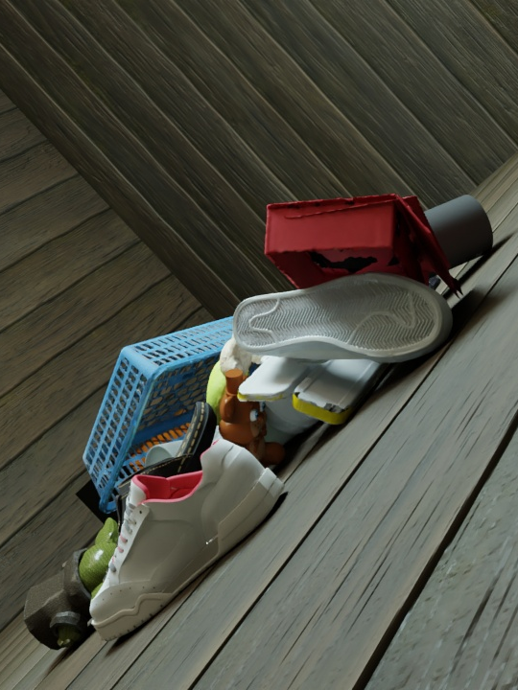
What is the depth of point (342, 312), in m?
0.86
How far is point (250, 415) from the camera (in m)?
0.94
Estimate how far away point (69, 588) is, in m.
1.05
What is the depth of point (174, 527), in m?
0.78
